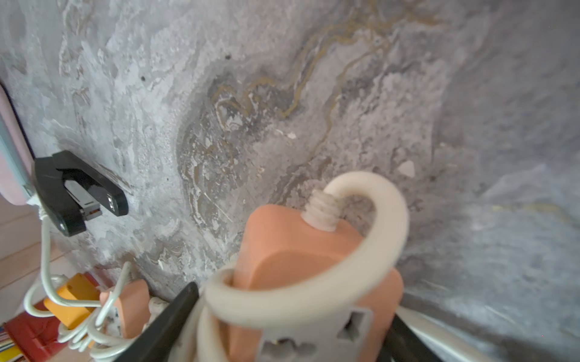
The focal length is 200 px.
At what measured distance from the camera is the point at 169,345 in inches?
2.72

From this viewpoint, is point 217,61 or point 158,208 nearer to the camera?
point 217,61

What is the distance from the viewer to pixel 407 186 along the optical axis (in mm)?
77

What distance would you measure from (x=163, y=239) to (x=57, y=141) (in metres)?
0.176

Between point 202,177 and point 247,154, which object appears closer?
point 247,154

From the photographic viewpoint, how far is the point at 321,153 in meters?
0.088

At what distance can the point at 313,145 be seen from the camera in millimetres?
88

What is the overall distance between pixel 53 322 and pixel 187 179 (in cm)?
46.1

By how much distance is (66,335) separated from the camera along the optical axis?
0.972ft

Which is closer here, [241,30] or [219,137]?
[241,30]

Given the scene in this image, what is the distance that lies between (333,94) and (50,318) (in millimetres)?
570

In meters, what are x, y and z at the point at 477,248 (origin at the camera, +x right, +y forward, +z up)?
(0.072, 0.073, -0.024)

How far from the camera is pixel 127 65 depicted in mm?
127

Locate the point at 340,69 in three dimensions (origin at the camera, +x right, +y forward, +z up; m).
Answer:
(0.023, 0.073, 0.037)

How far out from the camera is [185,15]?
0.095 m

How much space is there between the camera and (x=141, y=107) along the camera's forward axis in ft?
0.447

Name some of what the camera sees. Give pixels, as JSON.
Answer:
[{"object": "strip", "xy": [282, 250]}]

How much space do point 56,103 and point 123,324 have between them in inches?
9.07
